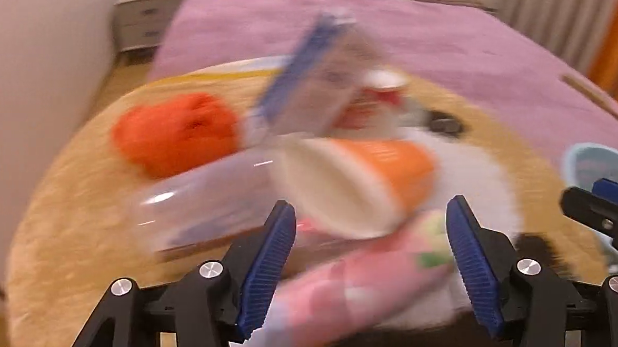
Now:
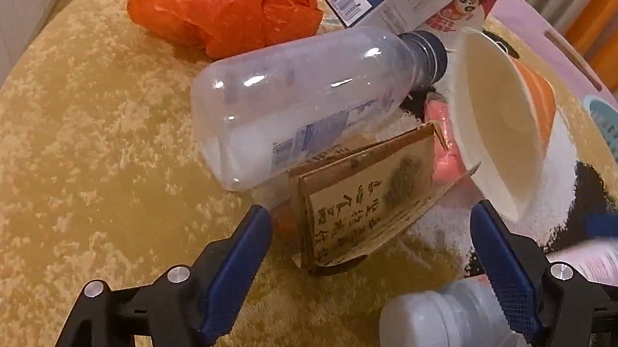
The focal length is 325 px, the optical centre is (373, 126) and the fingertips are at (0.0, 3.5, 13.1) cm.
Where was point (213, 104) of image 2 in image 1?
[145, 214]
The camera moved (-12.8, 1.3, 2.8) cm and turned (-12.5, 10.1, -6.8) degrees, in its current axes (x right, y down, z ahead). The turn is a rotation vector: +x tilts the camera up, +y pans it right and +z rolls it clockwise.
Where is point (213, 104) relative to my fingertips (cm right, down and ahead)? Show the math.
Same point in image 1: (145, 214)
Lens distortion: too large to triangulate
Estimated depth ≈ 11.1 cm
Right of the camera ≈ -6.0 cm
Down from the camera ≈ -0.8 cm
From the fingertips = (right, down, depth) - fingertips = (-6.0, -0.8, 11.1) - (0.0, 3.5, 13.1) = (-6.0, -4.3, -2.0) cm
Would the fingertips close on that exact spot? no
